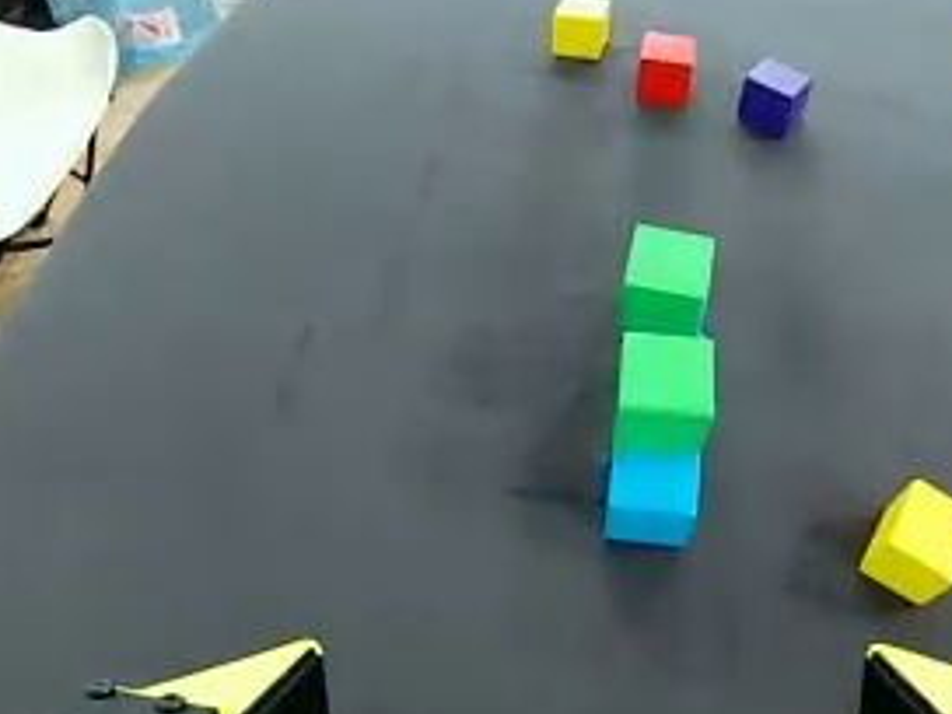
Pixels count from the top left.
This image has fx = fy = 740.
<question>If the photo were read like a map with north at the top, which of the red cube at pixel (670,54) or the free blue cube at pixel (652,484) would be further south?</question>
<answer>the free blue cube</answer>
<question>Sorting the free blue cube at pixel (652,484) and the green cube at pixel (663,369) by pixel row counted from the top, smallest first, which ends up first in the list: the free blue cube at pixel (652,484) or the green cube at pixel (663,369)?</question>
<answer>the green cube</answer>
<question>If the lens is focused on the red cube at pixel (670,54), should I tell the photographer to turn the focus nearer or farther to sharpen the free blue cube at pixel (652,484)?</question>
<answer>nearer</answer>
